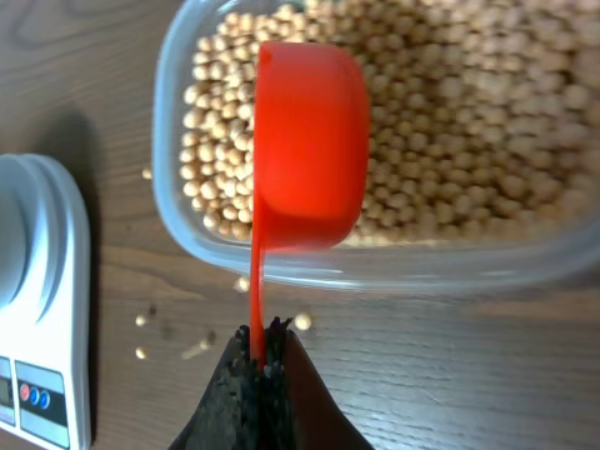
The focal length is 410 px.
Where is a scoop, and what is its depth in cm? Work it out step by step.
Location: (310, 104)
Endpoints: (253, 203), (361, 206)
Size in the image = √((361 - 253)² + (206 - 203)²) = 108 px
Physical size ≈ 2.8 cm
Depth = focal length · physical size / size in the image = 410 · 2.8 / 108 = 10.6 cm
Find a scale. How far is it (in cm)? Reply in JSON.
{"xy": [26, 341], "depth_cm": 30.2}
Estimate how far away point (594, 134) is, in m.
0.107
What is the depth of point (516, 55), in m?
0.121
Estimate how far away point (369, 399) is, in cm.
18.6
